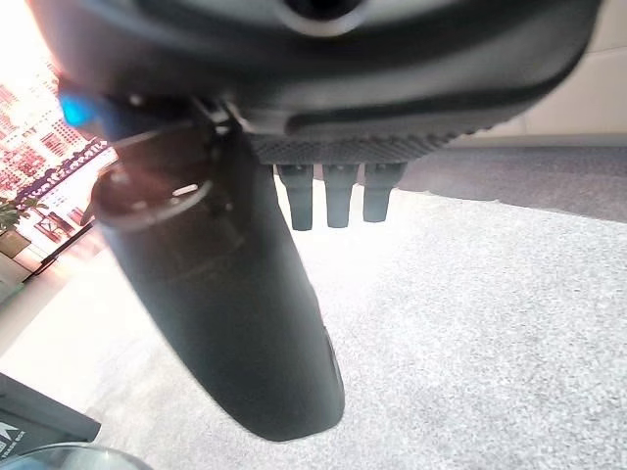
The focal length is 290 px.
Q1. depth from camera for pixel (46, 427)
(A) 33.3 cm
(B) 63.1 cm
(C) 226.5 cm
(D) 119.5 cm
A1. (B)

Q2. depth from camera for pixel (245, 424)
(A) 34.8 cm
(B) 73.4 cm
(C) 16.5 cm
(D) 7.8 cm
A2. (D)

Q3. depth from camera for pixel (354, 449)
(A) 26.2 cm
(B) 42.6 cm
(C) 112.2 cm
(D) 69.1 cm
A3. (B)

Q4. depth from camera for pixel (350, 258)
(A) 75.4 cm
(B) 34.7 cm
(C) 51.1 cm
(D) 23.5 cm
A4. (A)

